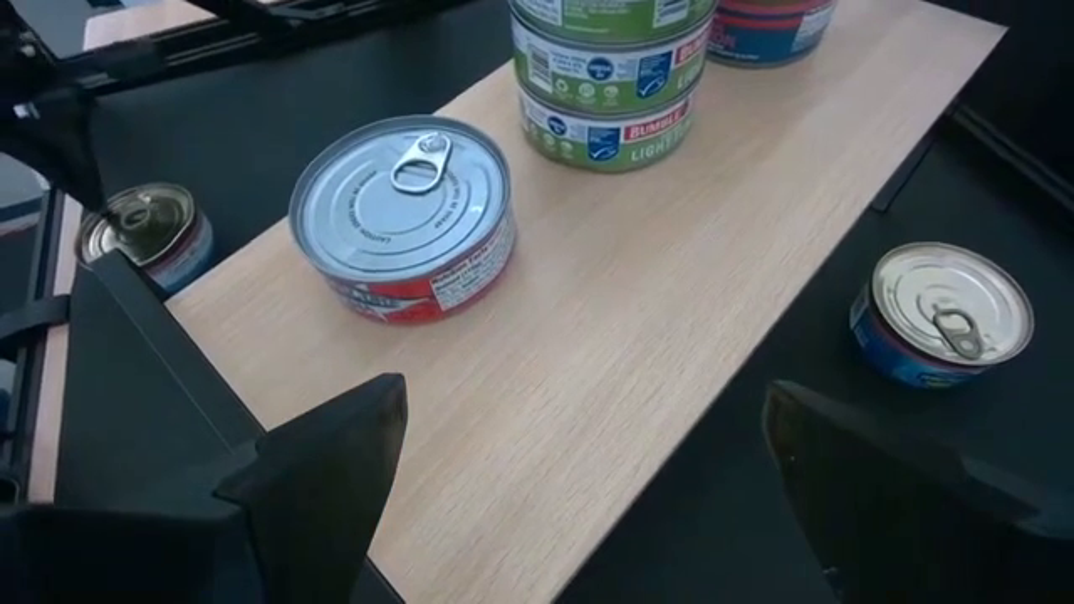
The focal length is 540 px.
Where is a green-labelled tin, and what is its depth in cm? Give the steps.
Location: (598, 81)
Endpoints: (515, 64), (701, 67)
Size in the image = sqrt((701 - 515)^2 + (67 - 64)^2) = 186 px
Physical size: about 7.7 cm
Distance from the camera = focal length * physical size / size in the image = 540 * 7.7 / 186 = 22.4 cm
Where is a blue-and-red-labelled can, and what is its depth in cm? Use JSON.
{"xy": [766, 32], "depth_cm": 26.6}
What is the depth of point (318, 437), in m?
0.074
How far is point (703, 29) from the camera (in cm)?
20.6
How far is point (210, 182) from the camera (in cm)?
47.4
